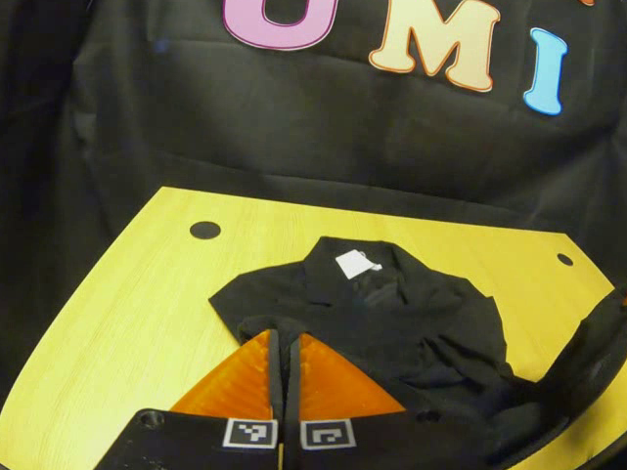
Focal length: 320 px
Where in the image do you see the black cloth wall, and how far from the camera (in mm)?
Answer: <349, 129>, 681 millimeters
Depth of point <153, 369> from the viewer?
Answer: It's roughly 255 millimeters from the lens.
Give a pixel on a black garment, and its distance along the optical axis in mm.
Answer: <387, 315>, 343 millimeters
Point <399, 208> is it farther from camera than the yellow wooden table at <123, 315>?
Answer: yes
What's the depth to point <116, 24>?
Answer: Point <116, 24> sits about 468 millimeters away.
